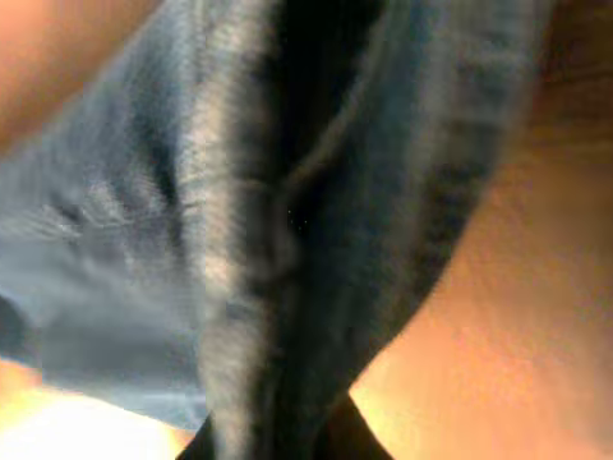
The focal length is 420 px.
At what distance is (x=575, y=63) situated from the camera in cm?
8.7

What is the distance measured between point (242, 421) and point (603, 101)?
9.2 cm

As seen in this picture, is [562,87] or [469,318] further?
[469,318]

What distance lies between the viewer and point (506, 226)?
0.343 ft

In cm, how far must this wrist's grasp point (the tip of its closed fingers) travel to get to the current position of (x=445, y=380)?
6.1

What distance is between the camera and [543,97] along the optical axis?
3.59 inches

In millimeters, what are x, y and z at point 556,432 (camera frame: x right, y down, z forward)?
(67, 55, 115)

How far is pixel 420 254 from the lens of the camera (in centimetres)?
11.5

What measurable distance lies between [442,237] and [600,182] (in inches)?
1.42

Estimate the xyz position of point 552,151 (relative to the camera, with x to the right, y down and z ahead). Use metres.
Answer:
(0.054, -0.017, 0.094)

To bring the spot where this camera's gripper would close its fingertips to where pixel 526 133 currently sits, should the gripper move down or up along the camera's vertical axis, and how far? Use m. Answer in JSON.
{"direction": "up", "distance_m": 0.056}

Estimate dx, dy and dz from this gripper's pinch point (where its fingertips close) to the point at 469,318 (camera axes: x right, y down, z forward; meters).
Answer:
(0.051, -0.010, 0.024)

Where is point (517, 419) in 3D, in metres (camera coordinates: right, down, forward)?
(0.060, 0.054, 0.120)

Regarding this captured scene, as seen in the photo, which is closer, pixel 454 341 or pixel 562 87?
pixel 562 87

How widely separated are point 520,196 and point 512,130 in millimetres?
16

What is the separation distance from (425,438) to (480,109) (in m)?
0.109

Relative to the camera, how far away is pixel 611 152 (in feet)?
0.289

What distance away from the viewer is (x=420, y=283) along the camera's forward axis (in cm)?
11.9

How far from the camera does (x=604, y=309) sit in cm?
9.8

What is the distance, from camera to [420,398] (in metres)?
0.138

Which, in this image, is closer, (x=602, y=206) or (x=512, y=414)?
(x=602, y=206)

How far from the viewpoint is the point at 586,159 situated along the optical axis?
91mm
